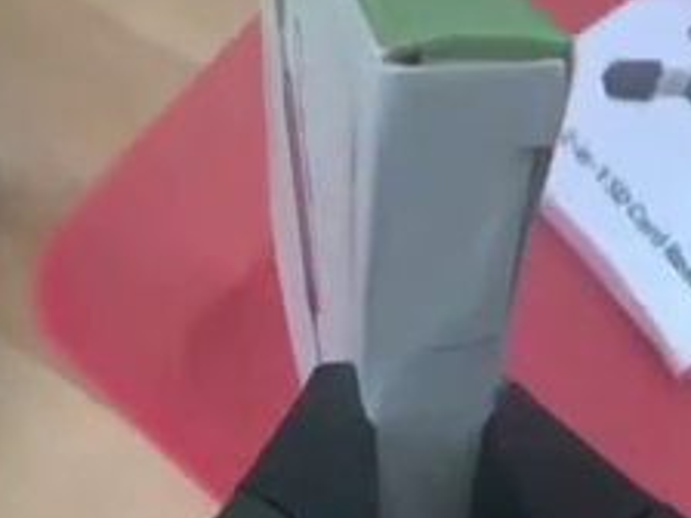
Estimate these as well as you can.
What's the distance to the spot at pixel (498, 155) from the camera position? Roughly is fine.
75 millimetres
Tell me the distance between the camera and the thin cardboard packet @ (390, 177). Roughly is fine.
75 millimetres
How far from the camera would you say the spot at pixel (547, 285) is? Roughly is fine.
255 millimetres
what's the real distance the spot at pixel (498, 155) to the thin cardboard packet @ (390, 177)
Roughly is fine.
8 millimetres
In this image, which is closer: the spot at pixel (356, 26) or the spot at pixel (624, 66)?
the spot at pixel (356, 26)
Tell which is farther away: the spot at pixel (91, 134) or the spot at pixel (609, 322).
the spot at pixel (91, 134)
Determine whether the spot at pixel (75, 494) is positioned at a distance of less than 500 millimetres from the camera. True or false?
true
